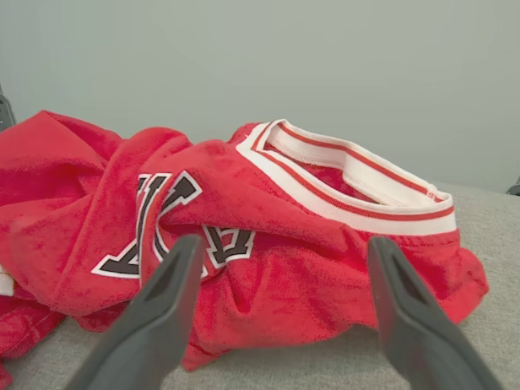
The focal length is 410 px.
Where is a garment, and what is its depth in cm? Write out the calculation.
Pixel: (81, 201)
Endpoints: (218, 355), (225, 142)
Size in pixels = sqrt((225 - 218)^2 + (355 - 142)^2) = 213 px
Real size: about 11.3 cm
Distance from the camera = focal length * real size / size in pixels = 410 * 11.3 / 213 = 21.8 cm
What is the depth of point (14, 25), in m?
0.707
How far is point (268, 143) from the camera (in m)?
0.300
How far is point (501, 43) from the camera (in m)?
0.565
